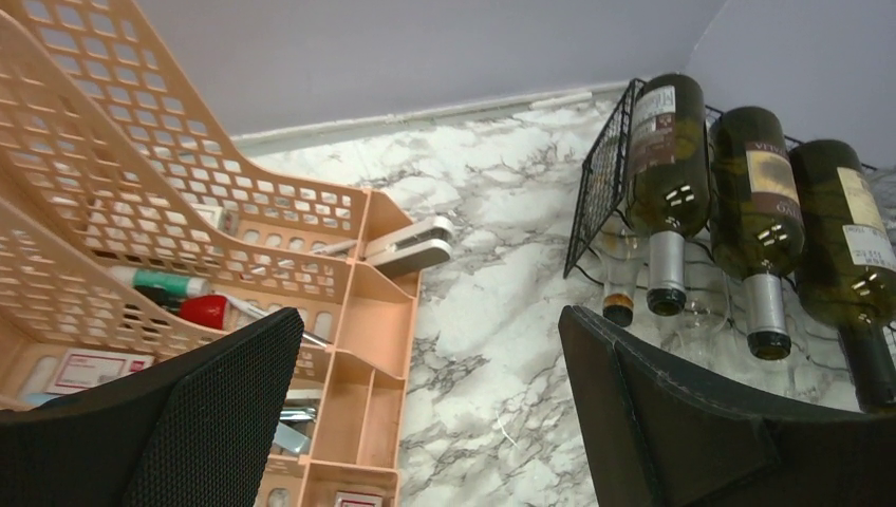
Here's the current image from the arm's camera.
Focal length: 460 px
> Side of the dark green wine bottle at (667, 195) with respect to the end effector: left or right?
Right.
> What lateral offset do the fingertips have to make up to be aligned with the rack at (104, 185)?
Left 25.3 centimetres.
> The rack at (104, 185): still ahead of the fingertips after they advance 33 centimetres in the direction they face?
No.
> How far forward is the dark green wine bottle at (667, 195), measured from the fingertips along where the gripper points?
Around 21.6 centimetres.
